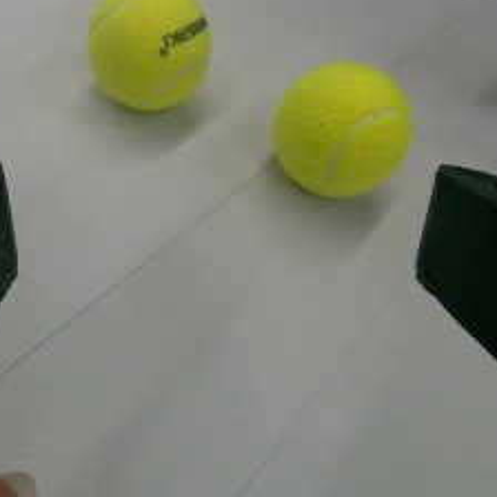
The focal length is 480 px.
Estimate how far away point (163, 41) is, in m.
0.23
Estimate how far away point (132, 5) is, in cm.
22.9
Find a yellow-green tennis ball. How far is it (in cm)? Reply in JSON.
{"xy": [345, 109], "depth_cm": 21.3}
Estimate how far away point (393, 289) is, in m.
0.23
